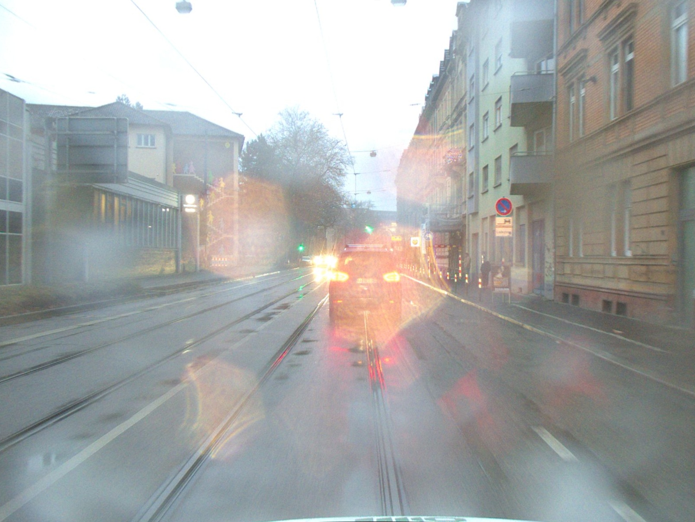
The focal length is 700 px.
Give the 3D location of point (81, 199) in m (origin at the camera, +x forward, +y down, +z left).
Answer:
(29.53, -2.42, 11.02)

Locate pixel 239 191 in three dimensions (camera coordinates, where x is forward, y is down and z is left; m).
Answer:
(78.77, -7.37, 12.09)

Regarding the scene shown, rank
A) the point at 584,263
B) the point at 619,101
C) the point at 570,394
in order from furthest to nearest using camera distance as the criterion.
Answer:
the point at 584,263 → the point at 619,101 → the point at 570,394

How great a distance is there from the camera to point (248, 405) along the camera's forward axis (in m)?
7.36

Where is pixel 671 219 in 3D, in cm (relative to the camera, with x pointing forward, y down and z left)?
(907, -52, -426)

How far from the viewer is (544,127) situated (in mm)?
27722

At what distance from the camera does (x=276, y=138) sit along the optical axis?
78122 mm

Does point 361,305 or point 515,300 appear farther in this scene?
point 515,300

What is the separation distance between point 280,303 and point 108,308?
25.2 feet

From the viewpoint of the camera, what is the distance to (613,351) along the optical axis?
11352mm

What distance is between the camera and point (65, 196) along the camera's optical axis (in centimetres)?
2952

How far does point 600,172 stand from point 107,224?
86.0 ft

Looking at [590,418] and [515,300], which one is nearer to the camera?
[590,418]

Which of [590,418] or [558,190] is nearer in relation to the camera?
[590,418]

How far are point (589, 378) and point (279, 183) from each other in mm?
64741

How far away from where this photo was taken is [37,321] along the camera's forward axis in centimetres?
1733

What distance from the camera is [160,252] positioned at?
1838 inches

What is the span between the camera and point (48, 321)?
17559 millimetres

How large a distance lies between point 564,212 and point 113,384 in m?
18.1

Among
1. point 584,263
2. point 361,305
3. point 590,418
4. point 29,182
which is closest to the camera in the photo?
point 590,418

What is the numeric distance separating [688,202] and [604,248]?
10.9m

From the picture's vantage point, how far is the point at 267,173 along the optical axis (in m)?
72.7

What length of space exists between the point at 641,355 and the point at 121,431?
8.20m
